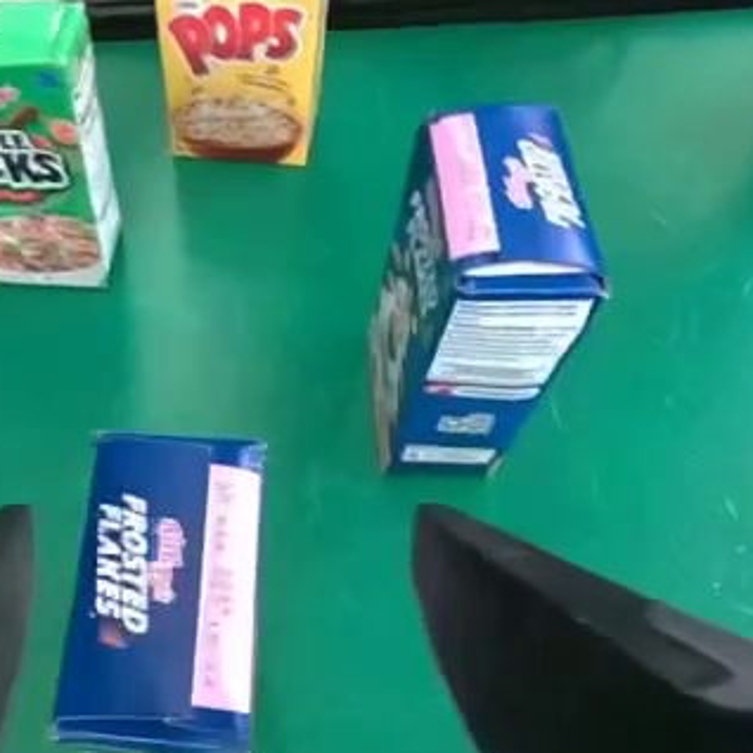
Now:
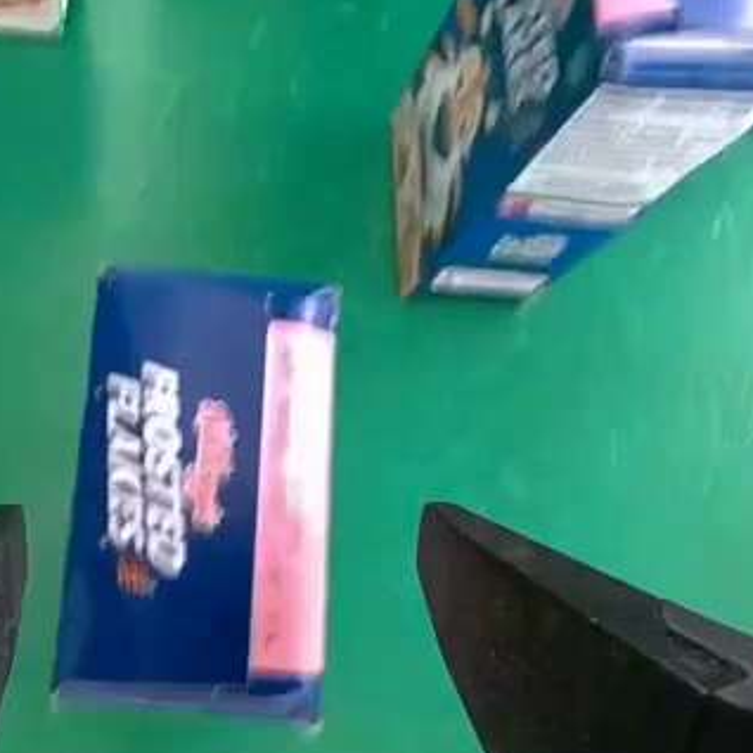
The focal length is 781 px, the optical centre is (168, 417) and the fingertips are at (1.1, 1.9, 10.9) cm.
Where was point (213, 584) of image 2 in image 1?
[166, 642]
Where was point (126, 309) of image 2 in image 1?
[113, 459]
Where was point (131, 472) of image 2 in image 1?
[112, 568]
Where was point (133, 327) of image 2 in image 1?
[117, 471]
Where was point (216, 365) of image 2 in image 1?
[173, 495]
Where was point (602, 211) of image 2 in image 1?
[509, 393]
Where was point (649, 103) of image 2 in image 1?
[498, 311]
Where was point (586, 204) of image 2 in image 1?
[493, 388]
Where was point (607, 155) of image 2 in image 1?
[488, 350]
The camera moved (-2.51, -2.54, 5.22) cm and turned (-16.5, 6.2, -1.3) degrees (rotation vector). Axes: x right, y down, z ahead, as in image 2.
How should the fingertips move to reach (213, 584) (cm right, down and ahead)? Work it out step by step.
In image 1: (166, 642)
Lens distortion: small
Corrected for the turn = (166, 642) rotated by (16.5, -6.2, 1.3) degrees = (80, 411)
Disparity in y = 411 − 584 = -173 px
Pixels from centre = 411 − 417 = -6 px
Depth = (focal length × move down − pixels from centre × move ahead) ÷ disparity = (781 × (-2.54) − (-6) × 5.22) ÷ (-173) = (-1983.74 − (-31.32)) ÷ (-173) = -1952.42 ÷ (-173) = 11.3 cm
Right of the camera = (x − centre x) × depth ÷ focal length = (213 − 168) × 11.3 ÷ 781 = 0.7 cm
Down from the camera = (y − centre y) × depth ÷ focal length = (584 − 417) × 11.3 ÷ 781 = 2.4 cm
From the fingertips = (right, down, depth) − fingertips = (0.7, 2.4, 11.3) − (1.1, 1.9, 10.9) = (-0.4, 0.5, 0.4) cm
Between the fingers? yes
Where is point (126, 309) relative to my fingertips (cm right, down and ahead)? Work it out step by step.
In image 1: (113, 459)
Lens distortion: small
Corrected for the turn = (113, 459) rotated by (16.5, -6.2, 1.3) degrees = (25, 227)
Disparity in x = 25 − 126 = -101 px
Pixels from centre = 25 − 168 = -143 px
Depth = (focal length × move right − pixels from centre × move ahead) ÷ disparity = (781 × (-2.51) − (-143) × 5.22) ÷ (-101) = (-1960.31 − (-746.46)) ÷ (-101) = -1213.85 ÷ (-101) = 12.0 cm
Right of the camera = (x − centre x) × depth ÷ focal length = (126 − 168) × 12.0 ÷ 781 = -0.6 cm
Down from the camera = (y − centre y) × depth ÷ focal length = (309 − 417) × 12.0 ÷ 781 = -1.7 cm
From the fingertips = (right, down, depth) − fingertips = (-0.6, -1.7, 12.0) − (1.1, 1.9, 10.9) = (-1.7, -3.6, 1.1) cm
Between the fingers? no
